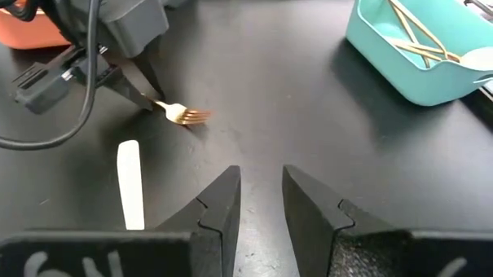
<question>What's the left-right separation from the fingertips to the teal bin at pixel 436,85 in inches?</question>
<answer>Right by 9.4 inches.</answer>
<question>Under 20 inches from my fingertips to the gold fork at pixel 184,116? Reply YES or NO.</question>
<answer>YES.</answer>
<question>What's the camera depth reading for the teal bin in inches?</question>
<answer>12.9 inches.</answer>
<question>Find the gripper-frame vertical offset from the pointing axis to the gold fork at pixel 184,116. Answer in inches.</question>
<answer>Down by 1.3 inches.</answer>
